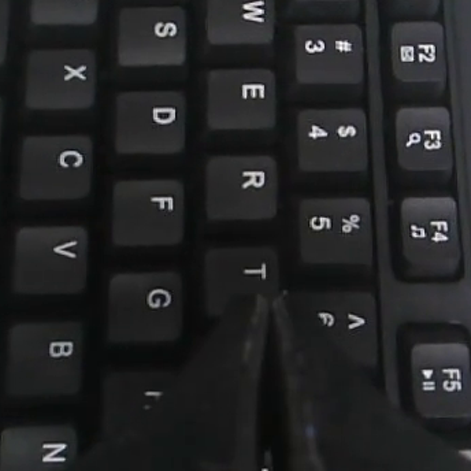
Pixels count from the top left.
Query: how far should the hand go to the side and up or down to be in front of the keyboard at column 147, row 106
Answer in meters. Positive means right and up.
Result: (-0.025, +0.040)
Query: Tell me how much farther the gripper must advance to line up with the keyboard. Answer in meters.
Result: 0.038
